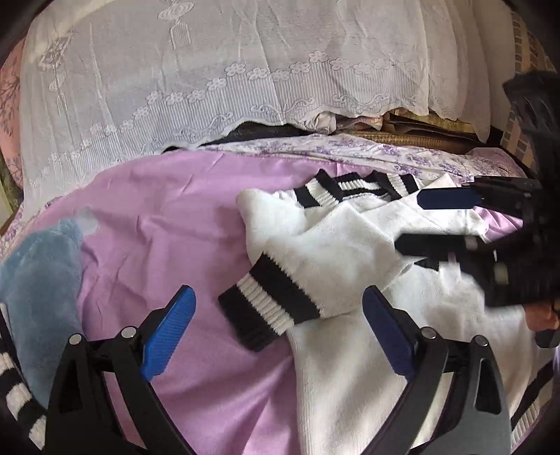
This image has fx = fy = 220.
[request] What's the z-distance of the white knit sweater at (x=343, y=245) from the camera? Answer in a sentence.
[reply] The distance between the camera and the white knit sweater at (x=343, y=245) comes out to 0.205 m.
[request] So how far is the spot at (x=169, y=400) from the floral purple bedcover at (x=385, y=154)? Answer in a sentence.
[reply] The floral purple bedcover at (x=385, y=154) lies at a distance from the spot at (x=169, y=400) of about 0.520 m.
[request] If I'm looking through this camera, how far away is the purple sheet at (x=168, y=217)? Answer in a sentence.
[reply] The depth of the purple sheet at (x=168, y=217) is 0.261 m.
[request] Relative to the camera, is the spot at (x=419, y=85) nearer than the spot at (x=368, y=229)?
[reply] Nope.
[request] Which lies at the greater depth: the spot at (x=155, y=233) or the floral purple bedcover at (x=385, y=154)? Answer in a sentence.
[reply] For the spot at (x=155, y=233) versus the floral purple bedcover at (x=385, y=154), the deeper object is the floral purple bedcover at (x=385, y=154).
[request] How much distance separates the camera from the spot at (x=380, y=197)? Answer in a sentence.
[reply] Along the camera's viewing axis, the spot at (x=380, y=197) is 0.318 m out.
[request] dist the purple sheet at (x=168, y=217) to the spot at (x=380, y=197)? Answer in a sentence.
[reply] A string stretched from the purple sheet at (x=168, y=217) to the spot at (x=380, y=197) would measure 0.318 m.
